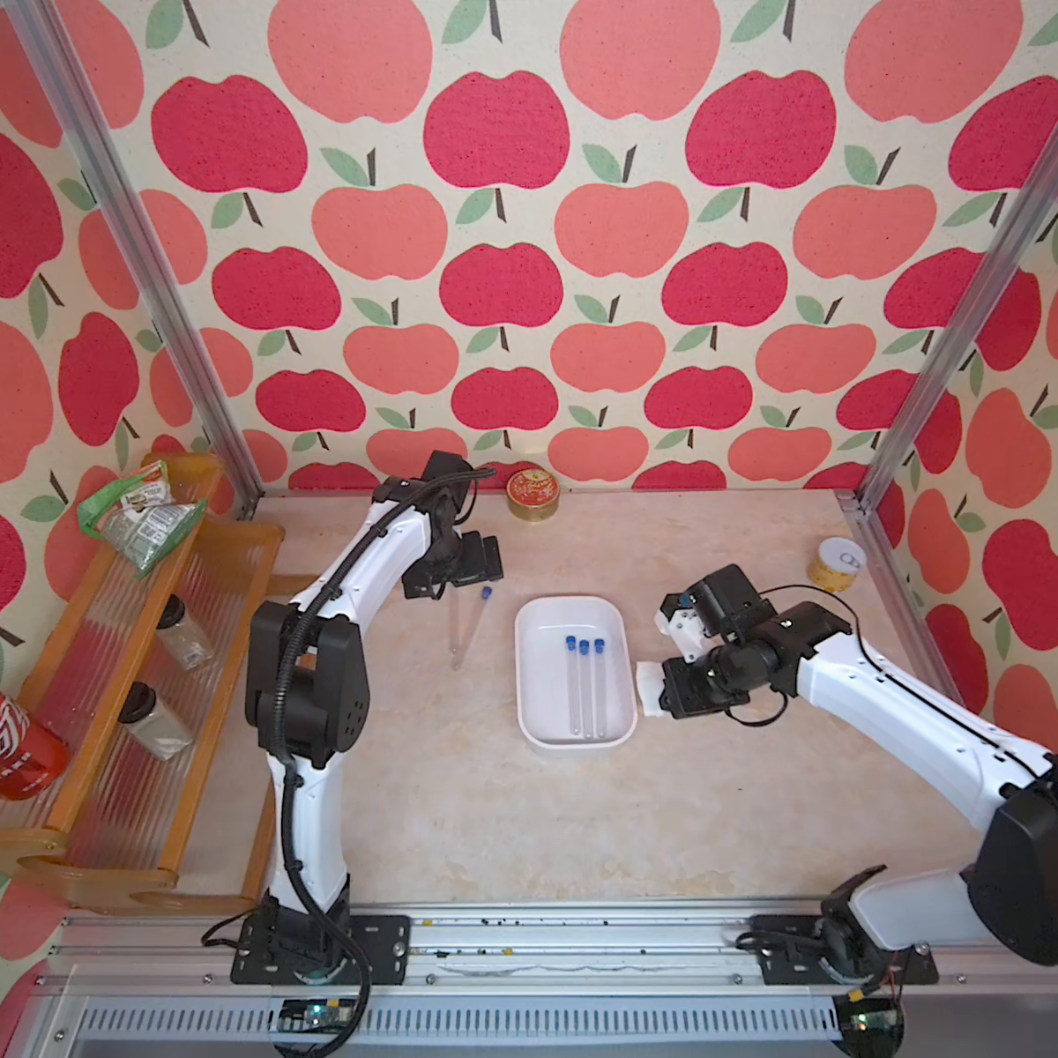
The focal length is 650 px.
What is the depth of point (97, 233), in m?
0.836
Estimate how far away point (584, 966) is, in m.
0.747
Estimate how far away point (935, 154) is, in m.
0.829
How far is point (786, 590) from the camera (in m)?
0.744
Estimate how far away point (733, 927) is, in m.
0.789
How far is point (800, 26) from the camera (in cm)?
74.8
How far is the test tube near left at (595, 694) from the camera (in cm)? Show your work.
Edges: (595, 654), (595, 734)
Physical size ≈ 12.2 cm
Size in the image = 734 - 654 = 80 px
Distance from the camera = focal length · physical size / size in the image = 650 · 12.2 / 80 = 99.1 cm
